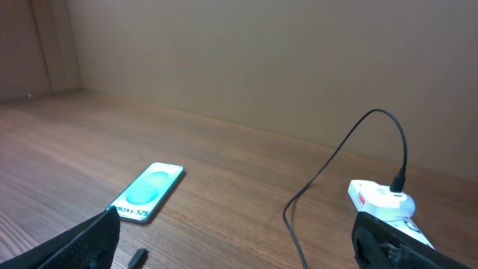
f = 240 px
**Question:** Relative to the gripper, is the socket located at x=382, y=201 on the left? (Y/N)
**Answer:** N

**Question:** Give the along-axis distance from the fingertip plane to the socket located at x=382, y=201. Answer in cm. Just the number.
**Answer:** 19

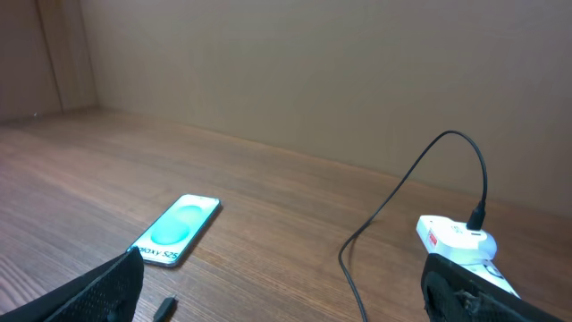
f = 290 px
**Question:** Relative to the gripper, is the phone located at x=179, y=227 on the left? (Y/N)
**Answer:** Y

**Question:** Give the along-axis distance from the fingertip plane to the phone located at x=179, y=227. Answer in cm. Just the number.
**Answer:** 25

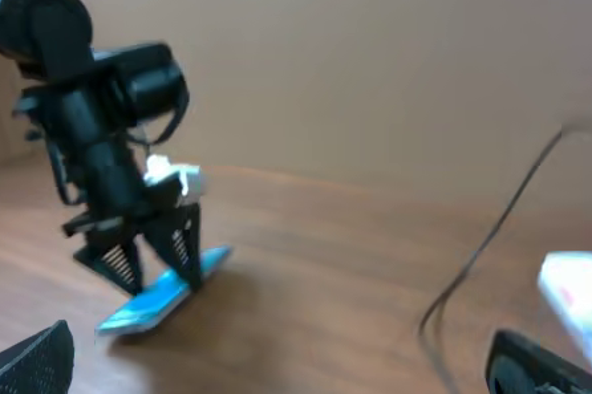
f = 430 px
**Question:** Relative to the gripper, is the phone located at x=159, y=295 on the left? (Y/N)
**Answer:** Y

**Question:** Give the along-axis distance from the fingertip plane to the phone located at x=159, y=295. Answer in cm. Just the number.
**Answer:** 24

